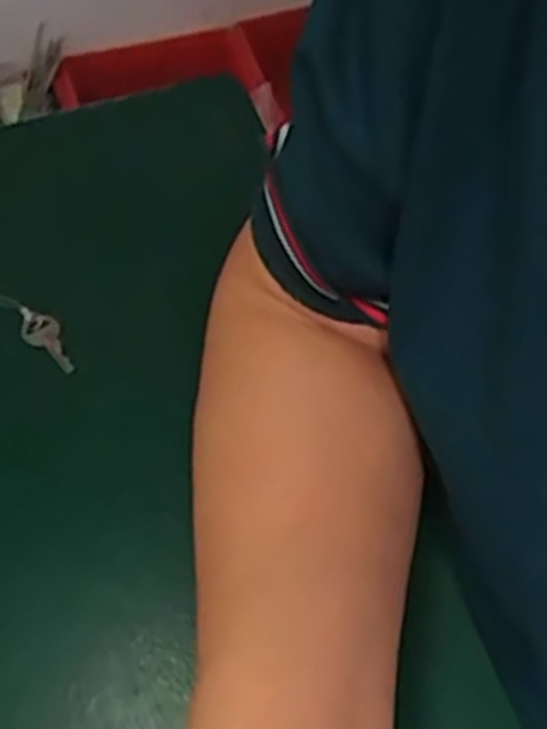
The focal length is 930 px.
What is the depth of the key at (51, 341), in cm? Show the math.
Edges: (21, 327), (74, 369)
True size ≈ 3.2 cm
Apparent size = √((74 − 21)² + (369 − 327)²) = 68 px
Distance = focal length × true size / apparent size = 930 × 3.2 / 68 = 43.8 cm
